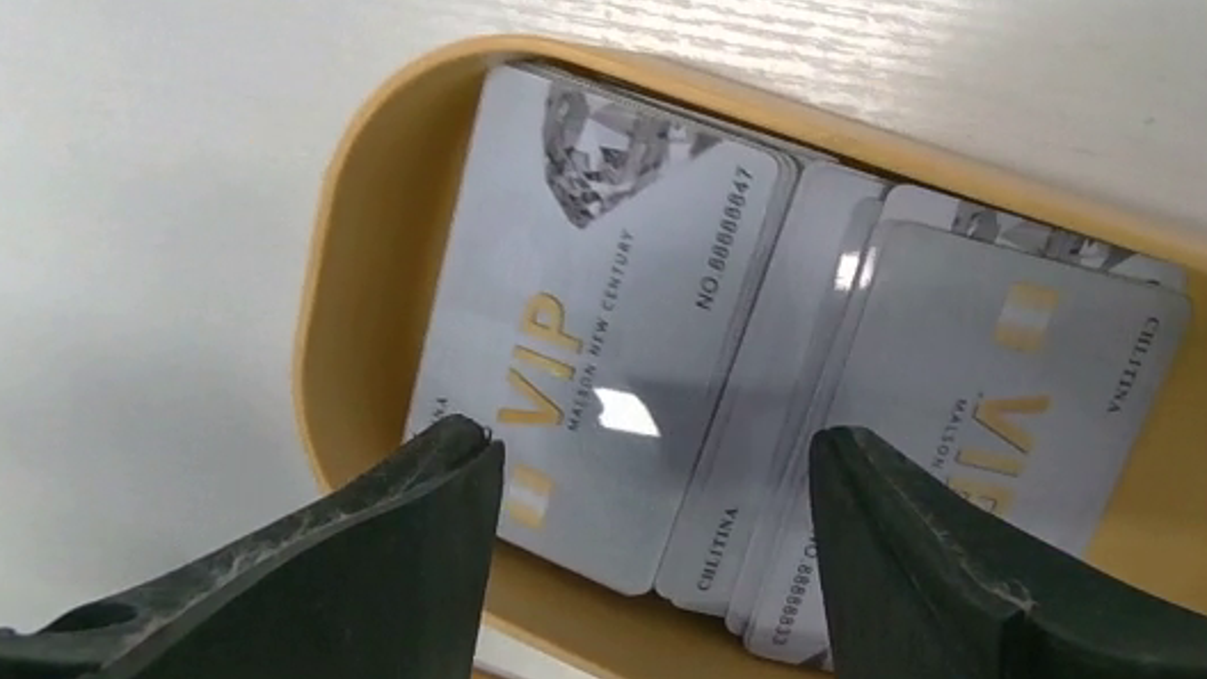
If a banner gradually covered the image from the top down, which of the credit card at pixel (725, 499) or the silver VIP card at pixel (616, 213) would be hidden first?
the silver VIP card
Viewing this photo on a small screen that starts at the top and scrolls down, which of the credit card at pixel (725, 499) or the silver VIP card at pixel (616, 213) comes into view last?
the credit card
